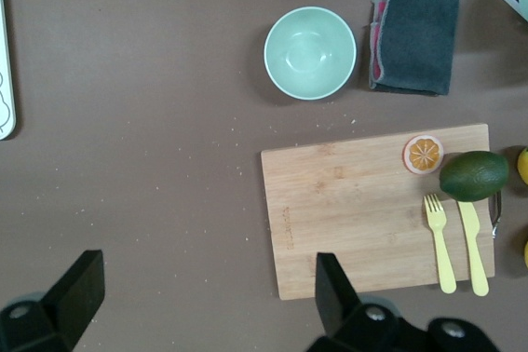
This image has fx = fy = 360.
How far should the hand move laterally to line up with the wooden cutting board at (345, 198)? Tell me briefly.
Probably 6.9 inches to the right.
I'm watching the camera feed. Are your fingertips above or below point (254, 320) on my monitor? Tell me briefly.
In the picture, the fingertips are above point (254, 320).
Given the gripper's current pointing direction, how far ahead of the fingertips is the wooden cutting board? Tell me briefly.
It's 14.2 inches.
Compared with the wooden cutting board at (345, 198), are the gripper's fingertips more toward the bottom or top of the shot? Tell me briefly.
The gripper's fingertips are closer to the bottom edge than the wooden cutting board at (345, 198).
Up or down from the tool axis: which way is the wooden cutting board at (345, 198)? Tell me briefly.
Move down.
